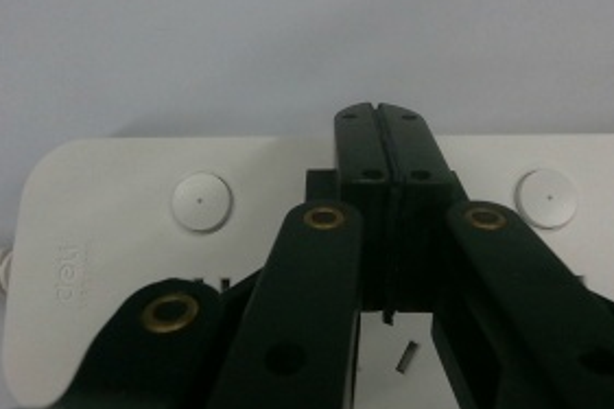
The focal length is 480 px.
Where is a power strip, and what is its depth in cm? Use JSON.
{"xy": [145, 211], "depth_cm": 11.7}
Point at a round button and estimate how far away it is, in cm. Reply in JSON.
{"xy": [199, 204], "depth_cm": 11.6}
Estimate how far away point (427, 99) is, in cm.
15.5
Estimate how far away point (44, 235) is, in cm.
11.6
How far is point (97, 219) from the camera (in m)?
0.12
